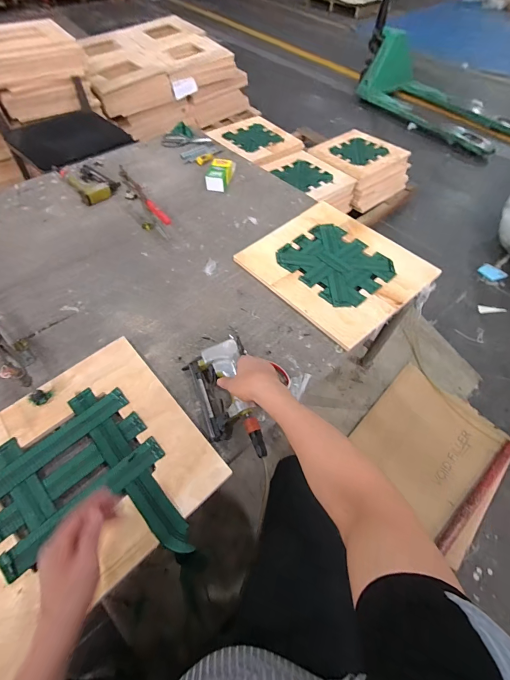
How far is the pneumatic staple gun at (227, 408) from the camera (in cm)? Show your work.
Edge pixels: (218, 343), (262, 459)
Physical size: about 25.3 cm
Size in pixels = sqrt((262 - 218)^2 + (459 - 343)^2) = 124 px
Focal length: about 320 px
Distance from the camera = focal length * physical size / size in pixels = 320 * 25.3 / 124 = 65.3 cm
